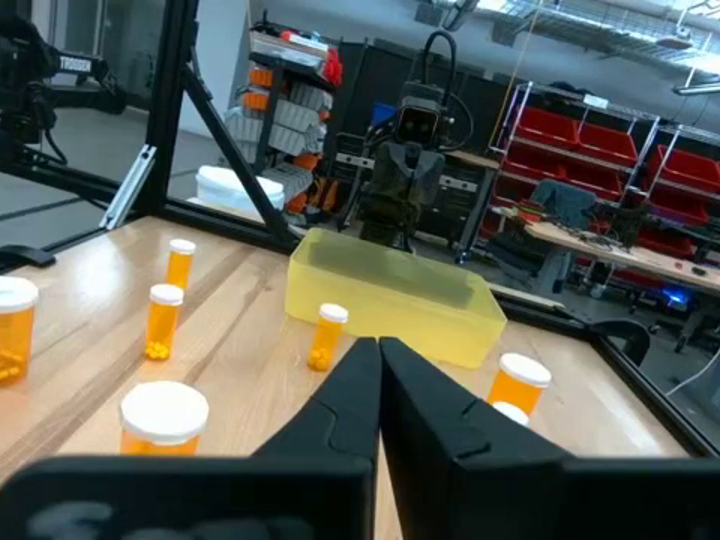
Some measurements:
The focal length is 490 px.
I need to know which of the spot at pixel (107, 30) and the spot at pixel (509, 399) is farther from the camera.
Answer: the spot at pixel (107, 30)
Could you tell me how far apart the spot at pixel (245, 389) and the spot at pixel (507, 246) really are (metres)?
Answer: 3.193 m
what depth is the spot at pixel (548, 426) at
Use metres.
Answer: 0.489 m
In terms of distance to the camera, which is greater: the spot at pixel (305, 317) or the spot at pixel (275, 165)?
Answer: the spot at pixel (275, 165)
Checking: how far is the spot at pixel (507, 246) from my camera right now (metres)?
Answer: 3.387 m
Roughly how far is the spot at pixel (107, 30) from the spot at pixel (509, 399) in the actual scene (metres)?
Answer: 5.584 m
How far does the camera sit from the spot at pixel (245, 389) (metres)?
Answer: 0.400 m
